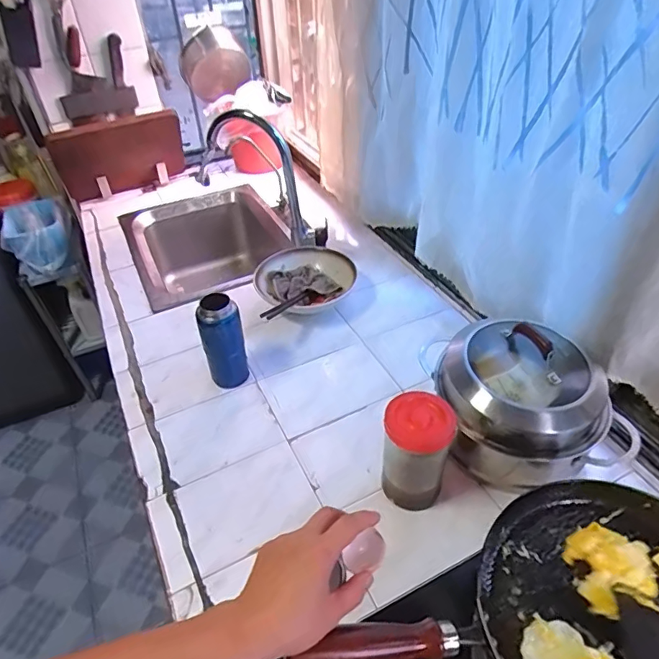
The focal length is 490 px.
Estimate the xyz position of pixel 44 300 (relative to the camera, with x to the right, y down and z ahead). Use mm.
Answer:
(-854, -87, 1470)

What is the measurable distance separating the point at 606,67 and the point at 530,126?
118 millimetres

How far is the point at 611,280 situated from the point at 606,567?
1.225 feet

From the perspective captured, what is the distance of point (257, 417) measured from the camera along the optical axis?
82.6cm

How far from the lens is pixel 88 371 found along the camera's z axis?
5.493 feet

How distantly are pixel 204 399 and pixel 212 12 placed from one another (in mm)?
1247

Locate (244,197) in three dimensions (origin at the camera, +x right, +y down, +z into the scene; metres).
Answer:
(-0.250, -0.387, 1.434)

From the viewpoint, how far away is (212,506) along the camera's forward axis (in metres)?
0.712

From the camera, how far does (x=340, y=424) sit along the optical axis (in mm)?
808

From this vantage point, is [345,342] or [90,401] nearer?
[345,342]

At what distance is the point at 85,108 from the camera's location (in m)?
1.426

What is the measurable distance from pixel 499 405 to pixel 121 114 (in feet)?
3.818

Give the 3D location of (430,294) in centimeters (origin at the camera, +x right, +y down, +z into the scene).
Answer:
(21.6, -7.5, 104.7)

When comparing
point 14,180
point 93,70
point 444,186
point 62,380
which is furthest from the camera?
point 62,380

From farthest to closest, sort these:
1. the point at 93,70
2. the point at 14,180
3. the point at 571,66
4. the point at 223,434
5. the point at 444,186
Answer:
the point at 14,180 > the point at 93,70 > the point at 444,186 > the point at 223,434 > the point at 571,66

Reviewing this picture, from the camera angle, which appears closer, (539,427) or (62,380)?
(539,427)

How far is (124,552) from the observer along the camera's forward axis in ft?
4.340

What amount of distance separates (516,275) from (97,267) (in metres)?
0.918

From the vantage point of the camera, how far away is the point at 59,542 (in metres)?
1.341

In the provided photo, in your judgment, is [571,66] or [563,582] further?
[571,66]

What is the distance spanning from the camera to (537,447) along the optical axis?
0.644 metres

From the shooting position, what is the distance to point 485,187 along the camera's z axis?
82.0cm

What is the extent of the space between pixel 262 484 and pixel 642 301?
0.584m
